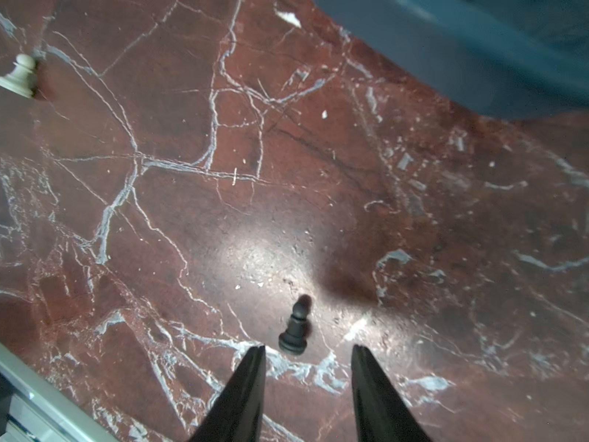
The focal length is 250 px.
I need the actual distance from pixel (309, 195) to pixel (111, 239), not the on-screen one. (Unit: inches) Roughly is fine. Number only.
6
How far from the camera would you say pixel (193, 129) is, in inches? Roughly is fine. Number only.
6
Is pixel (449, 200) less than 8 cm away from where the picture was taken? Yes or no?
no
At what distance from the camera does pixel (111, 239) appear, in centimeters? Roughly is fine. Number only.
18
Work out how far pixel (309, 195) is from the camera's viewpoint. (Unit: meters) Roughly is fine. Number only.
0.13
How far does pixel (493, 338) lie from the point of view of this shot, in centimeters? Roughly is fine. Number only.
11
